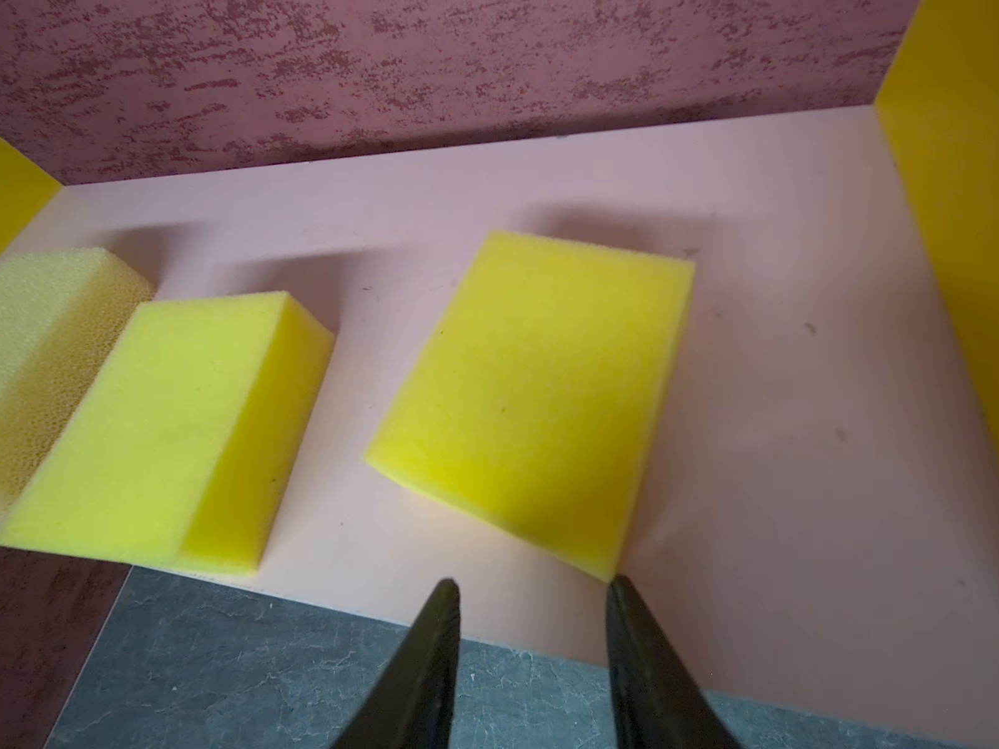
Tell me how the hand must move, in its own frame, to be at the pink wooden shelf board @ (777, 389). right 3.1 in; up 0.9 in; forward 1.9 in
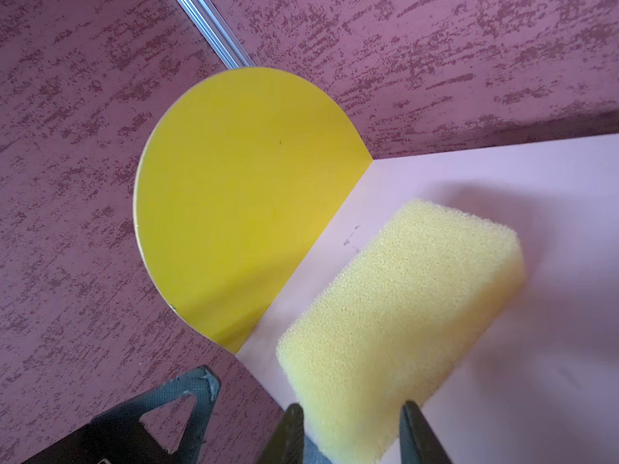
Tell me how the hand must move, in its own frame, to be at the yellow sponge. right 1.0 in; up 0.2 in; forward 1.5 in
